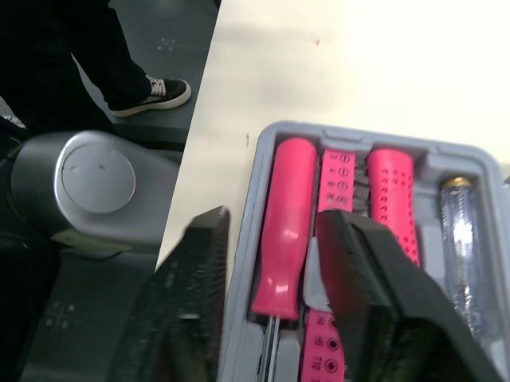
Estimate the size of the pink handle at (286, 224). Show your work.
True size ≈ 8.3 cm
Edges: (274, 315), (299, 138)
Size in the image = sqrt((299 - 274)^2 + (315 - 138)^2) = 179 px
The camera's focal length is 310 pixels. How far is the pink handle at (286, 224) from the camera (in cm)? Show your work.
Distance = focal length * true size / size in the image = 310 * 8.3 / 179 = 14.4 cm
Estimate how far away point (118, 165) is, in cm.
24.6
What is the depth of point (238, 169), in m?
0.173
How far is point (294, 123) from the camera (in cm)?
16.2
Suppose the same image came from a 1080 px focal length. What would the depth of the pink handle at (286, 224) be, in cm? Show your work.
Distance = focal length * true size / size in the image = 1080 * 8.3 / 179 = 50.1 cm
